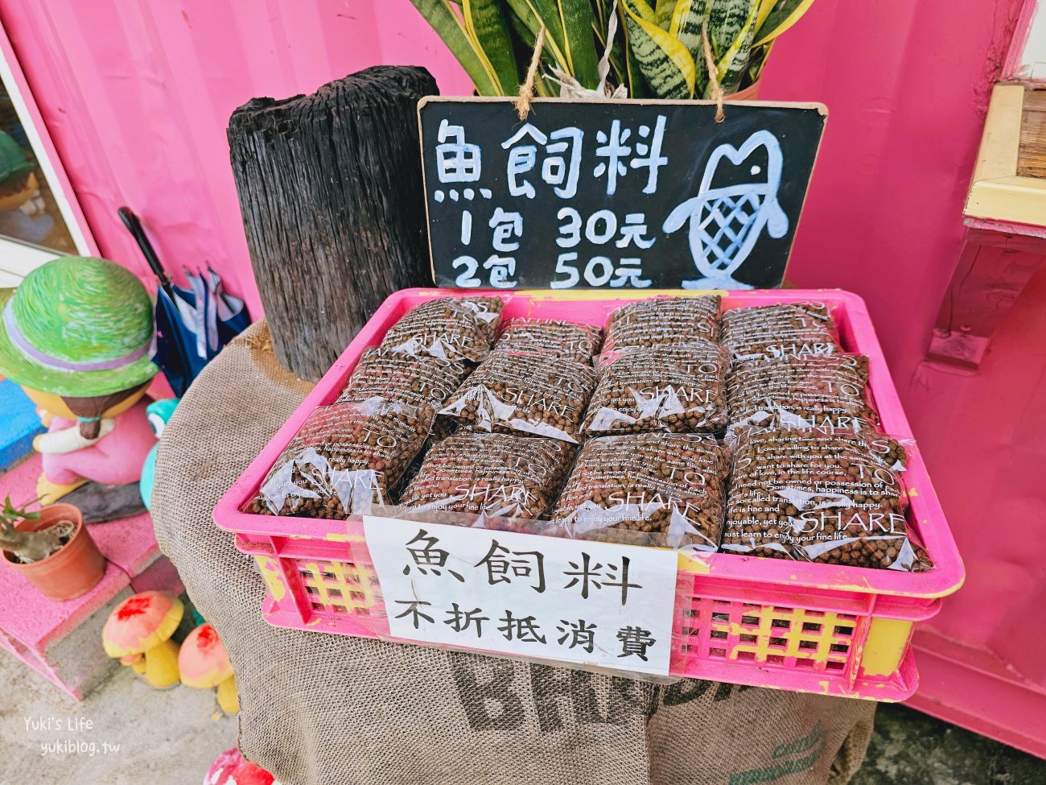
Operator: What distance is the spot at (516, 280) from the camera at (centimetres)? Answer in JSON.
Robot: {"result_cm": 91.2}
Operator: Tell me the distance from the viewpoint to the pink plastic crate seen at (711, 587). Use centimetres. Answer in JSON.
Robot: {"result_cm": 63.4}
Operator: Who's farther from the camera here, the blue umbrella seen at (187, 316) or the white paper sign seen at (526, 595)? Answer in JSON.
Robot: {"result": "blue umbrella"}
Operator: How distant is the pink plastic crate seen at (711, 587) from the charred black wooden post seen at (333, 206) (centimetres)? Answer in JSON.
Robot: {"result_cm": 51.7}
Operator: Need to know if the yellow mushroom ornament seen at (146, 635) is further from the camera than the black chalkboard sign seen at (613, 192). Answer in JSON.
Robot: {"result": true}
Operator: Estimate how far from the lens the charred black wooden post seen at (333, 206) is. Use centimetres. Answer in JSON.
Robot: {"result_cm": 90.4}
